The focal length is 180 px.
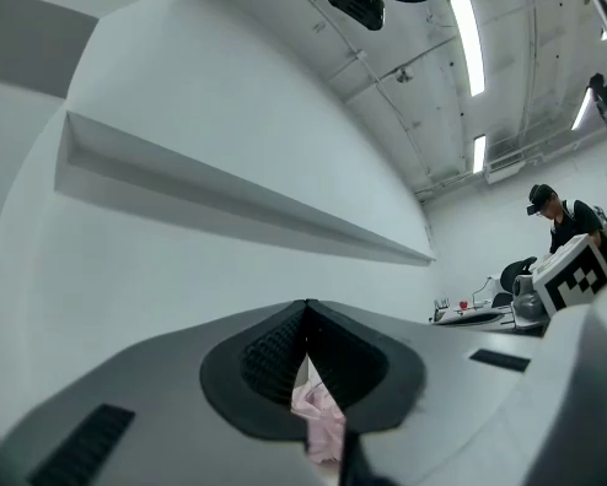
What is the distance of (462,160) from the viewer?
2932 millimetres

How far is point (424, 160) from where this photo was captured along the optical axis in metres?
2.96

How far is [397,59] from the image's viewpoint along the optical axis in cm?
127.0

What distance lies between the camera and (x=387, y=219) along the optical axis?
5.145ft

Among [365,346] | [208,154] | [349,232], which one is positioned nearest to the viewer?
[365,346]

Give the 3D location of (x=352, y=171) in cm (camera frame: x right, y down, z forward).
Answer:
(35.0, -50.7, 123.3)

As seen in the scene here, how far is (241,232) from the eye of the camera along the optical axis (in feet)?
2.24

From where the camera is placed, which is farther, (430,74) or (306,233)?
(430,74)

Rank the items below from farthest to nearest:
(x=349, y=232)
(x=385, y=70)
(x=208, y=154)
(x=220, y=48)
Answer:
1. (x=385, y=70)
2. (x=349, y=232)
3. (x=220, y=48)
4. (x=208, y=154)

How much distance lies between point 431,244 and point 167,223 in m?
4.73

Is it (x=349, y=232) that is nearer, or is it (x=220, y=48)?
(x=220, y=48)

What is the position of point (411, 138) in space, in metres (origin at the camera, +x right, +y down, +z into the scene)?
(1.612, -1.503, 2.239)

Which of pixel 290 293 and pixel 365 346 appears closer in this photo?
pixel 365 346

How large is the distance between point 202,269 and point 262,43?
1.46 m

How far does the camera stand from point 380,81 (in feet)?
4.60

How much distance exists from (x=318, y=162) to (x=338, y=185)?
0.18 meters

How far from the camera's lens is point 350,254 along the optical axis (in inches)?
49.21

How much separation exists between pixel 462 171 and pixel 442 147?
49.88 inches

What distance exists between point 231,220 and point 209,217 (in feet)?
0.28

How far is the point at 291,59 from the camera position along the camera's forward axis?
1.06 metres

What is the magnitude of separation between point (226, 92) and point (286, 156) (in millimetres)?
361

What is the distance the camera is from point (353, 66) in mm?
1265

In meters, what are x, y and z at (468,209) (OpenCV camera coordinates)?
(3.984, -0.667, 3.563)
